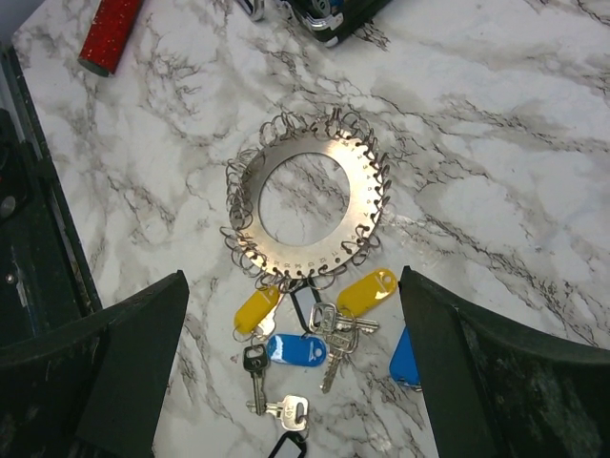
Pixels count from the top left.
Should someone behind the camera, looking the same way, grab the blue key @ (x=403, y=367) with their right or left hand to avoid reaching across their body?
right
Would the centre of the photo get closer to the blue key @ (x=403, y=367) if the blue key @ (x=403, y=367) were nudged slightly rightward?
no
